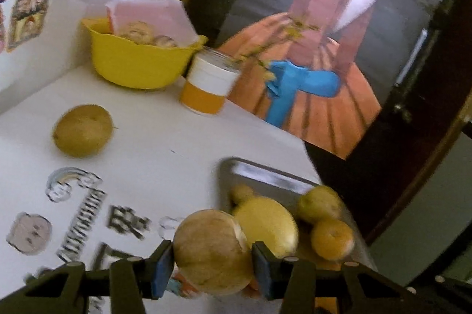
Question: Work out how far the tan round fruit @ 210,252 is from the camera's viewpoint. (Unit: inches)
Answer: 5 inches

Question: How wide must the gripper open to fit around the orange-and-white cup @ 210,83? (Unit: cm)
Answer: 8 centimeters

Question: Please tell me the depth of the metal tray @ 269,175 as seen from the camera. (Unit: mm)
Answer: 382 millimeters

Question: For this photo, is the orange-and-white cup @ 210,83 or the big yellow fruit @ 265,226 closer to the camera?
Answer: the big yellow fruit

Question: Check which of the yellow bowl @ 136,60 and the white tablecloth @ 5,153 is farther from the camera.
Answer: the yellow bowl

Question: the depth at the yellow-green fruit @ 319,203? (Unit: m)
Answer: 0.31 meters

